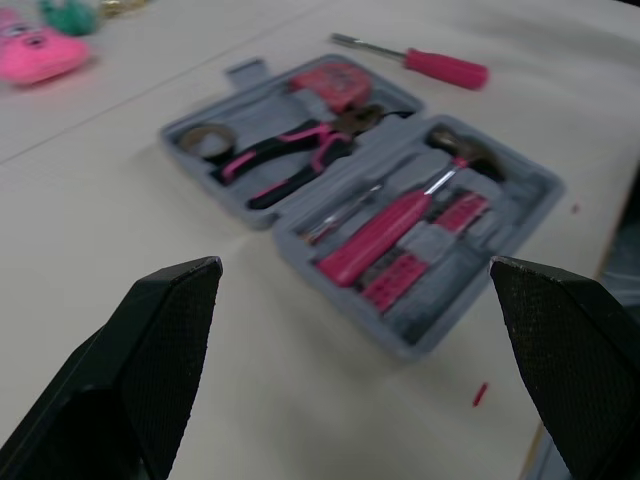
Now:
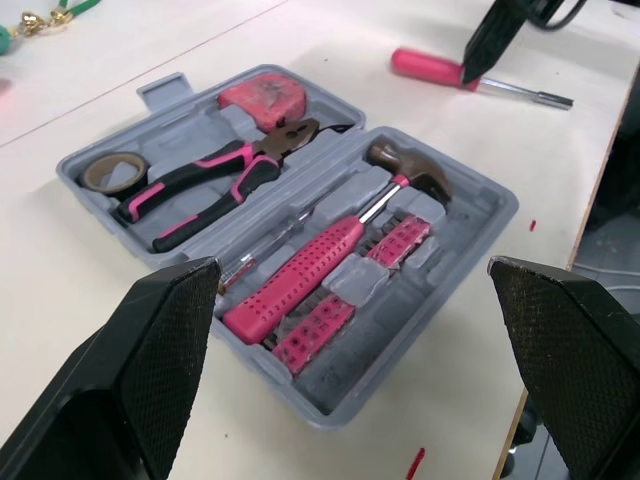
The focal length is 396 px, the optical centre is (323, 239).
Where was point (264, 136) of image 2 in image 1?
[336, 117]
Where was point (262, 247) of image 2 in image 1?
[342, 211]
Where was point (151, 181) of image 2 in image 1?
[241, 150]
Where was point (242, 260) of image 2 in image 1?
[326, 221]
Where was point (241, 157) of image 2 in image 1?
[316, 135]
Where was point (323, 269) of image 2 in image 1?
[397, 232]
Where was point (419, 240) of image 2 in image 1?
[479, 213]
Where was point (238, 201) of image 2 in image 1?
[318, 172]
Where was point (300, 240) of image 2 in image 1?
[374, 208]
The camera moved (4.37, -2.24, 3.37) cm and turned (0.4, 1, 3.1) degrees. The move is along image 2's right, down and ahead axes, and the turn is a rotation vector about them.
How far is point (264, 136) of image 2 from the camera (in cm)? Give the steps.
In image 1: (336, 117)
Lens distortion: small
With the camera's turn undone = (336, 117) rotated by (-0.4, -1, -3.1) degrees = (323, 120)
Shift in x = 323 - 264 = 59 px
Pixels from centre = 323 - 323 = 0 px
Depth = (focal length · move right - pixels from centre · move ahead) / shift = (396 · 4.37 - 0 · 3.37) / 59 = (1730.52 - 0) / 59 = 1730.52 / 59 = 29.3 cm
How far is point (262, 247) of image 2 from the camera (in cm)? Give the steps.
In image 1: (342, 211)
Lens distortion: small
With the camera's turn undone = (342, 211) rotated by (-0.4, -1, -3.1) degrees = (334, 213)
Shift in x = 334 - 262 = 72 px
Pixels from centre = 334 - 323 = 11 px
Depth = (focal length · move right - pixels from centre · move ahead) / shift = (396 · 4.37 - 11 · 3.37) / 72 = (1730.52 - 37.07) / 72 = 1693.45 / 72 = 23.5 cm
